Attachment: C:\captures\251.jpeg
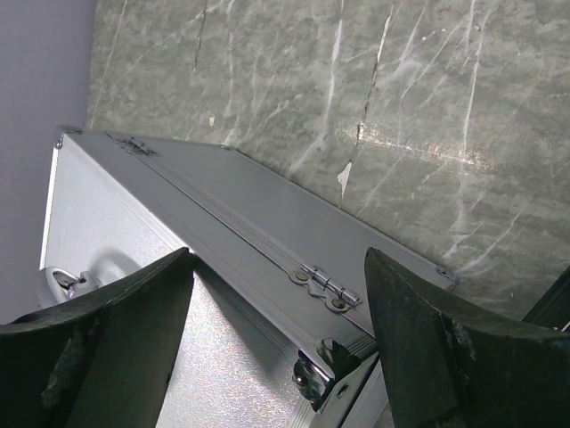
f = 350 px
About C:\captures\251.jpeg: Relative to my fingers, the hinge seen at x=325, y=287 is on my right.
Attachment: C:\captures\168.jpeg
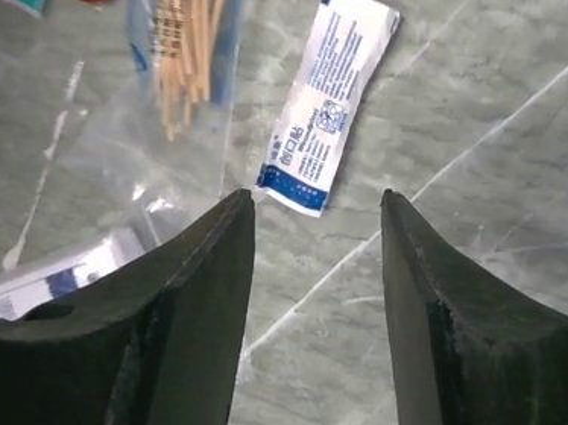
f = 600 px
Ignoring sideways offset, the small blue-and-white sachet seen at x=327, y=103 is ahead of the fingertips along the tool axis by 0.067 meters.
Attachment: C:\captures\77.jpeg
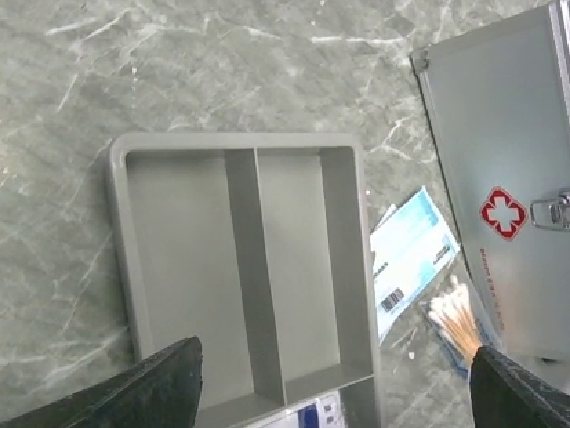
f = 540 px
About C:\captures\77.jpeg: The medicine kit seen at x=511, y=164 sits 0.272 meters from the gripper's fingertips.
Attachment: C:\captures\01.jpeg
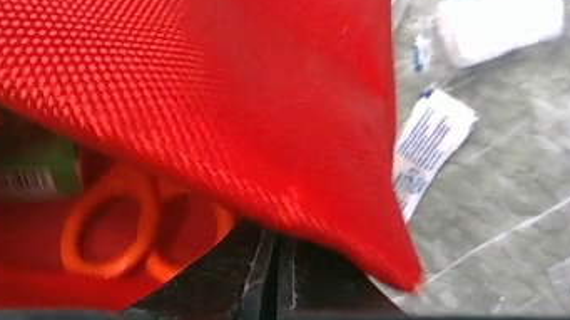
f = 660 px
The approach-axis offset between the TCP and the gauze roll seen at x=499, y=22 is 0.146 meters.
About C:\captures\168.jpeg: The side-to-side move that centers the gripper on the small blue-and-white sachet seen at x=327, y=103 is 0.001 meters to the right.
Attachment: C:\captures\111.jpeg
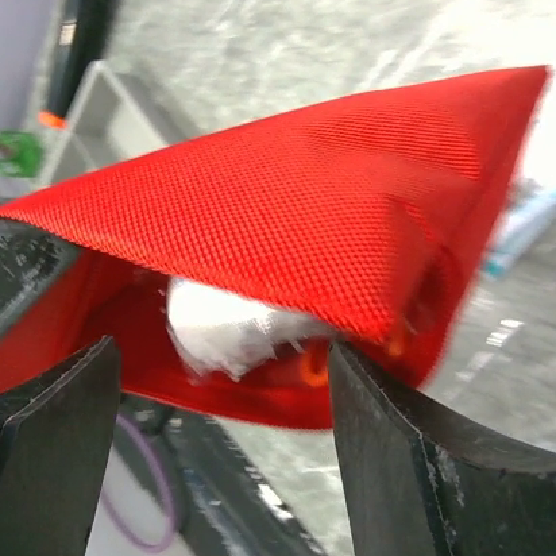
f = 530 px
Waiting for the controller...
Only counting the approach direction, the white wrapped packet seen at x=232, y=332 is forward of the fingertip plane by 0.006 meters.
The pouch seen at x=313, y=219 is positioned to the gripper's right.
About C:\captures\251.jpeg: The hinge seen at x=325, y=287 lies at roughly 0.160 meters from the camera.
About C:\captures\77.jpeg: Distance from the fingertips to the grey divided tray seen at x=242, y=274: 0.175 meters.
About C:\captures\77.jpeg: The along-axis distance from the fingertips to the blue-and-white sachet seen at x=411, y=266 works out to 0.182 meters.
